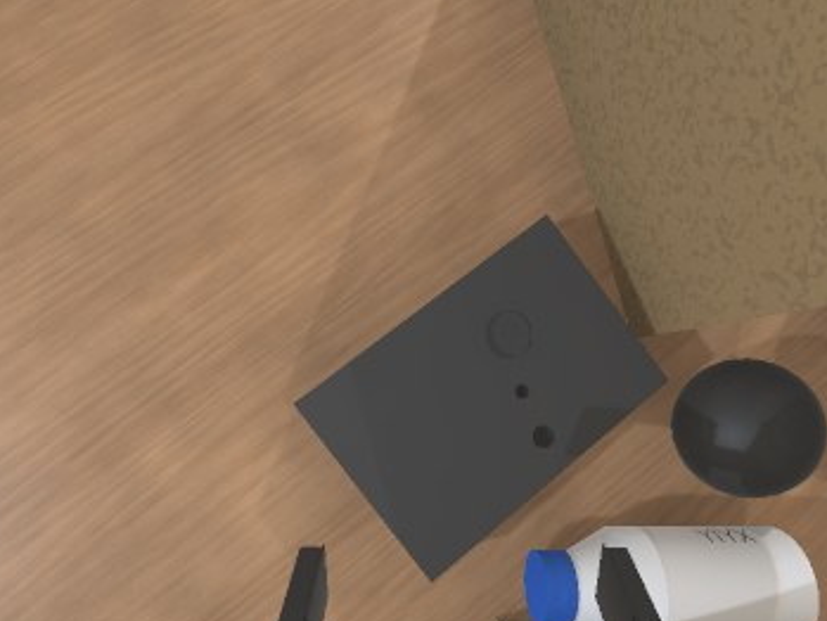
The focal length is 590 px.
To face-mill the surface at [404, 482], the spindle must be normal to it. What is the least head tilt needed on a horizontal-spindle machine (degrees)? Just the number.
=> 90
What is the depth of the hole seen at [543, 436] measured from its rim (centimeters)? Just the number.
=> 1
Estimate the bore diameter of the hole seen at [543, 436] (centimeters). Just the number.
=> 1
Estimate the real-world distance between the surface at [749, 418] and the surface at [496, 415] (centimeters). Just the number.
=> 10
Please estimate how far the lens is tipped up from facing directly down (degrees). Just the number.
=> 11
